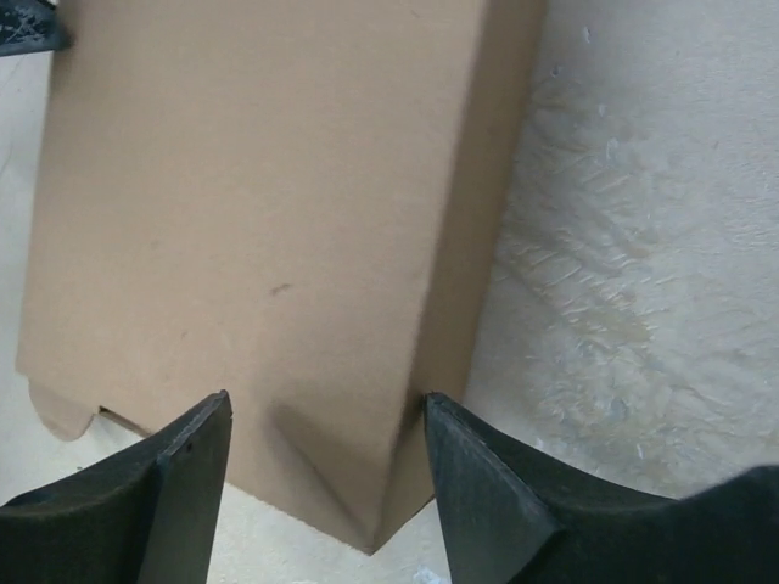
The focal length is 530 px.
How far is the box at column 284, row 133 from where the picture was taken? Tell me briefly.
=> The camera is 15.7 cm from the box.
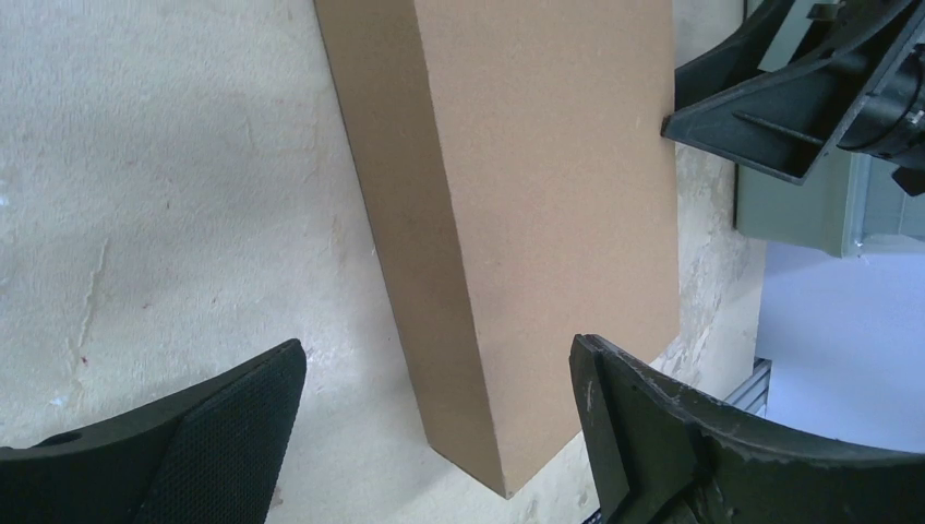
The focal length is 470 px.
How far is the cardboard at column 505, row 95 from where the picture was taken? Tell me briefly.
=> The camera is 18.3 cm from the cardboard.
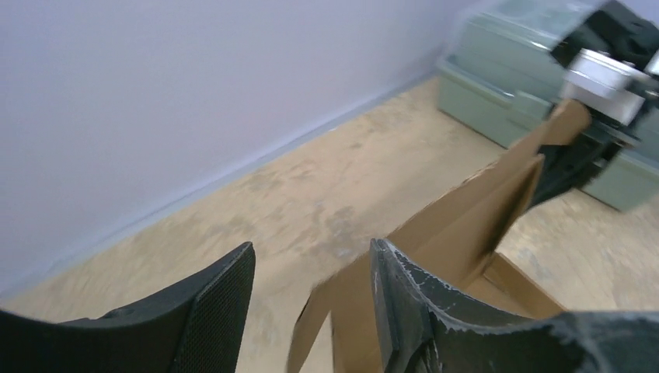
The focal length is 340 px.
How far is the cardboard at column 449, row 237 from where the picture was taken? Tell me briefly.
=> The camera is 28.7 cm from the cardboard.
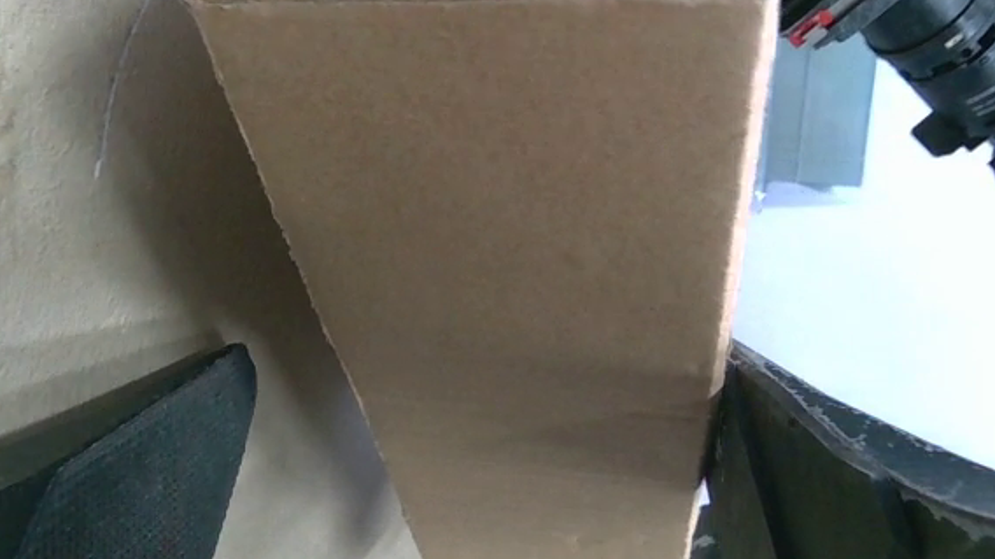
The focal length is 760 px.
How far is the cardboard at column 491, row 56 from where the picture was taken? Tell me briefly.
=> The camera is 9.2 cm from the cardboard.
